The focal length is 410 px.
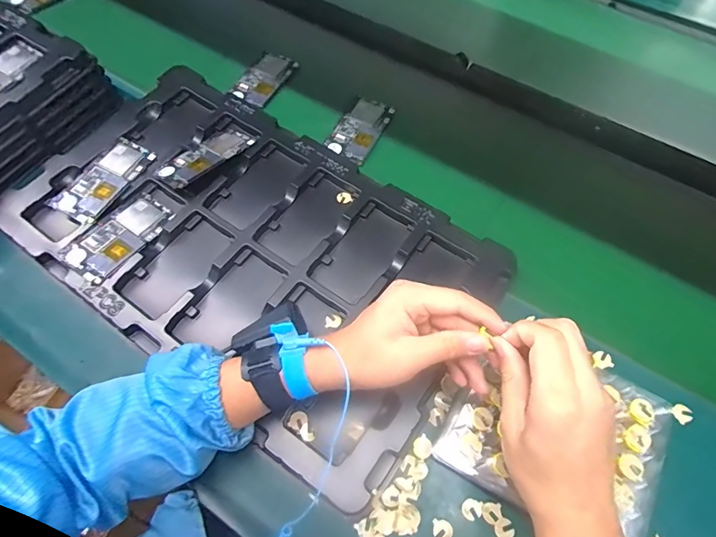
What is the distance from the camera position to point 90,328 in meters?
0.452

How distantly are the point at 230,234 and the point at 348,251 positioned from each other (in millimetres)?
145

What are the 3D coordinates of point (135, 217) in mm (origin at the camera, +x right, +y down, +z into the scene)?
(-272, -63, 510)

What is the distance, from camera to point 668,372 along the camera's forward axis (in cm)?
48.2

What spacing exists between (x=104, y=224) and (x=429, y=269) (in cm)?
39.2

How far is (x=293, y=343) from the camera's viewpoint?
35.0cm

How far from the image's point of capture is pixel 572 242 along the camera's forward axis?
0.530 meters

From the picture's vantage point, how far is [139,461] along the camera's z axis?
13.22 inches

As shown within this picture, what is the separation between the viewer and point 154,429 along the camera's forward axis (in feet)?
1.127

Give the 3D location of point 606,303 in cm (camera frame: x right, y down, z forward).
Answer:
(31.1, 4.4, 51.1)

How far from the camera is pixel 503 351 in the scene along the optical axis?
0.313 metres

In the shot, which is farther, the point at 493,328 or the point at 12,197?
the point at 12,197

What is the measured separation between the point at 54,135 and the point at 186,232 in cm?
23.0

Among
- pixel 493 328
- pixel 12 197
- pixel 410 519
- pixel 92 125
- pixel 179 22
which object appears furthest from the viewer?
pixel 179 22

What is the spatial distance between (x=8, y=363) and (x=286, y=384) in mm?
994

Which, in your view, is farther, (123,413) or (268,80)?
(268,80)

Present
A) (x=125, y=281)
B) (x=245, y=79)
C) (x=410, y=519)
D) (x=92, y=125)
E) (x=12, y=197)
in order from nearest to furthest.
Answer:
(x=410, y=519) < (x=125, y=281) < (x=12, y=197) < (x=92, y=125) < (x=245, y=79)

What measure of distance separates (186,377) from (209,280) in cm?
15.1

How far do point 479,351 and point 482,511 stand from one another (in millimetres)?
174

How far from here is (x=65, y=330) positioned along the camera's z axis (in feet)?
1.507

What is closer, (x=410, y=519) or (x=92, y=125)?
(x=410, y=519)

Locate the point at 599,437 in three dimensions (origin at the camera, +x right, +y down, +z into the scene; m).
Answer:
(0.162, 0.113, 0.271)

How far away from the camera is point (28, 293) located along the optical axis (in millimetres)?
484
